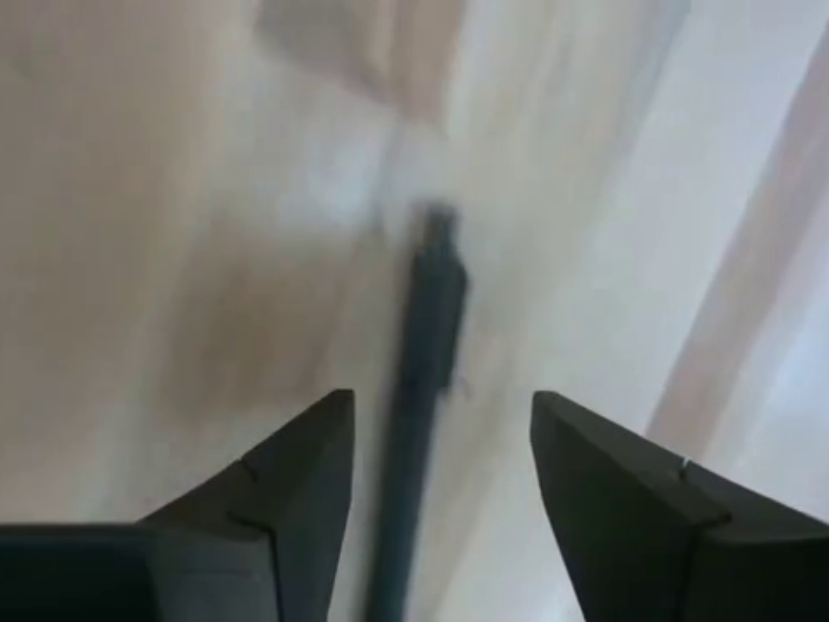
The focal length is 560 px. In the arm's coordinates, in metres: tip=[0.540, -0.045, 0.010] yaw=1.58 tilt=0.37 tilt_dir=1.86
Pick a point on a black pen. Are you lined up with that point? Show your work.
Black pen: at (422, 361)
Going straight down, the gripper lands at: (410, 377)
Error right in the image ≈ 0.003 m
Error up in the image ≈ 0.003 m
Image right, in the arm's axes = (cos(yaw), sin(yaw)) = (cos(1.58), sin(1.58)) = (-0.009, 1.000)
Image up, in the arm's axes = (-sin(yaw), cos(yaw)) = (-1.000, -0.009)
Move = error right · image right + error up · image up = 0.003 · (-0.009, 1.000) + 0.003 · (-1.000, -0.009) = (-0.003, 0.003) m
Target = tip + move = (0.540, -0.045) + (-0.003, 0.003) = (0.537, -0.042) m
Distance to move = √((-0.003)² + 0.003²) = 0.004 m
Lined up (within 0.02 m)? 0.004 < 0.02, so yes
